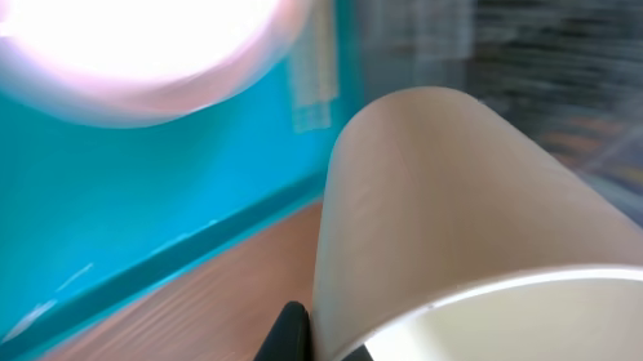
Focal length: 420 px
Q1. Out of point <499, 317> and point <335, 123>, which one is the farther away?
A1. Point <335, 123> is deeper.

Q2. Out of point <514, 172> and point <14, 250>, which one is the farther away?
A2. Point <14, 250> is deeper.

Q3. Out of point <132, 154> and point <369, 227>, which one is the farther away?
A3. Point <132, 154> is deeper.

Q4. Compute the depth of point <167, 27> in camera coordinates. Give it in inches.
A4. Estimated at 9.5 in.

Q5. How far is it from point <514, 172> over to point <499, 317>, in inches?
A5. Around 2.0 in.

